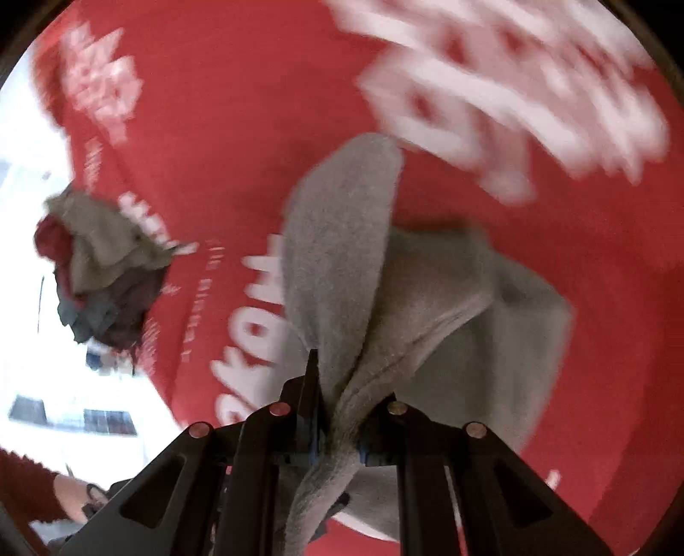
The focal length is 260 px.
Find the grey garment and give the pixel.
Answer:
(449, 308)

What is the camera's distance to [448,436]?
0.211 ft

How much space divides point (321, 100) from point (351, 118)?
0.022 m

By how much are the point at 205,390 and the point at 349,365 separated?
1.330ft

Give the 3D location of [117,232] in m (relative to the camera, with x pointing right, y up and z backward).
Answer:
(-0.668, 0.178, -0.585)

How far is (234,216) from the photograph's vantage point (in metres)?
0.321

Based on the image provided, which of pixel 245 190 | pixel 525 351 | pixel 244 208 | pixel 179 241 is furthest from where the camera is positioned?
pixel 179 241

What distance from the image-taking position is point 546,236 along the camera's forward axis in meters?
0.143

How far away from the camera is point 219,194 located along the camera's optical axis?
0.904 feet

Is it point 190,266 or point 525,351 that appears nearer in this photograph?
point 525,351

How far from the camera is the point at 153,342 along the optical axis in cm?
64.7

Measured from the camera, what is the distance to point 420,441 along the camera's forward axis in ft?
0.196

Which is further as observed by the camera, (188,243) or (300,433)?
(188,243)

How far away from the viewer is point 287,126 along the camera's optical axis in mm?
153

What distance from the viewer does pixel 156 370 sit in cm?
60.1

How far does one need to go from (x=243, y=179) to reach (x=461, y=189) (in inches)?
7.72

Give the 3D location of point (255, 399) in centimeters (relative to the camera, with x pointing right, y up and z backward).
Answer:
(-9.9, -13.3, -29.5)

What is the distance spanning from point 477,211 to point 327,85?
0.128 m
